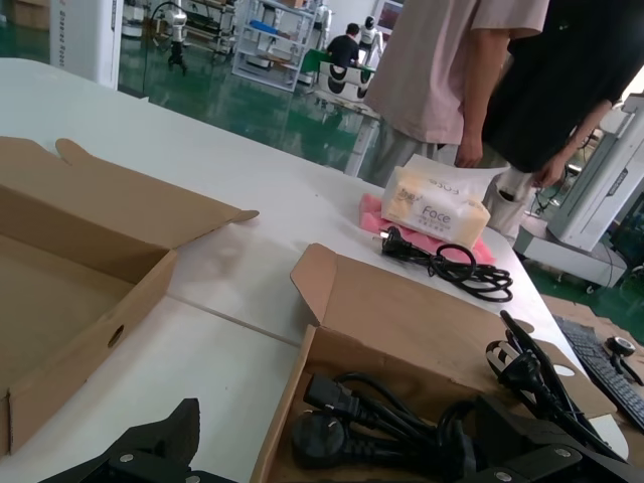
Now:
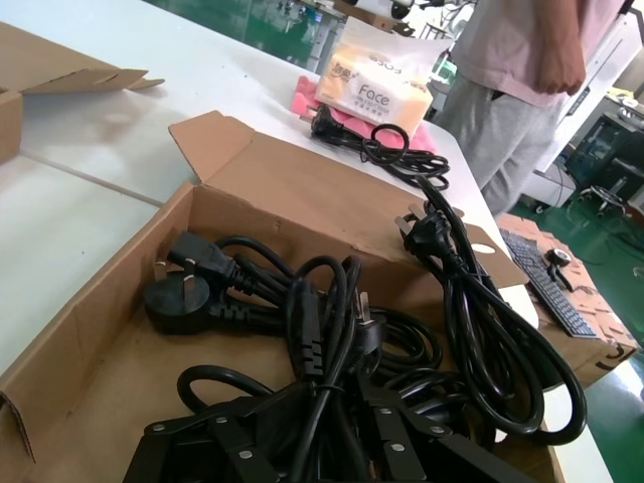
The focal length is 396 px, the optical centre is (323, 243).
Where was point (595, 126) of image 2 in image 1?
[637, 201]
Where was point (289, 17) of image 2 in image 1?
[325, 110]
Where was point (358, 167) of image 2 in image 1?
[428, 283]
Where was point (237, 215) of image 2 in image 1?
[349, 352]
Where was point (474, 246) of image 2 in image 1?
[555, 370]
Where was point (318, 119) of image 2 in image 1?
[390, 240]
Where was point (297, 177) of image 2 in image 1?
[385, 305]
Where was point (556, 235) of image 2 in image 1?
[614, 320]
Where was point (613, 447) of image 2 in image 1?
out of view
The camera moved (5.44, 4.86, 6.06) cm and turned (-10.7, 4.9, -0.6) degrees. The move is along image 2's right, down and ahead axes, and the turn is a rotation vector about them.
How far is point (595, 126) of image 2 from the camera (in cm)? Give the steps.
In image 1: (637, 201)
Lens distortion: small
Corrected for the turn = (637, 201) rotated by (10.7, -4.9, 0.6) degrees = (596, 132)
Shift in y = 132 − 126 = 6 px, too small to triangulate
Depth by eye ≈ 326.0 cm
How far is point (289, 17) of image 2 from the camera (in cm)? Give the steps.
In image 1: (325, 110)
Lens distortion: small
Corrected for the turn = (325, 110) rotated by (10.7, -4.9, 0.6) degrees = (292, 20)
Shift in x = 292 − 289 = 3 px, too small to triangulate
Depth by eye ≈ 484.0 cm
